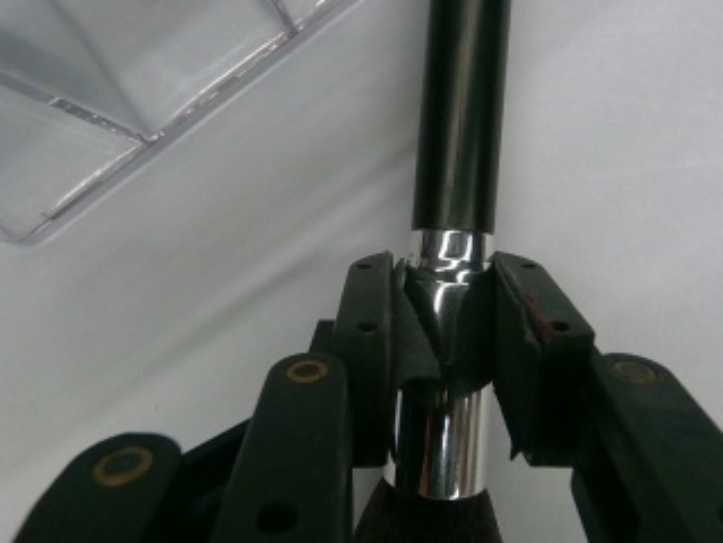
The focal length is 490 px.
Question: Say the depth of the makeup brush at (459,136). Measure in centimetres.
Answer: 7.7

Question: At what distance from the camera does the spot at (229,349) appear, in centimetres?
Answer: 11.3

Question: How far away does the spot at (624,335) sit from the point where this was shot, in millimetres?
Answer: 106

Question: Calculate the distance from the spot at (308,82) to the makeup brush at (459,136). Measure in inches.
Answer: 2.0

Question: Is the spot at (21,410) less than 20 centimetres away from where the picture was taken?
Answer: yep

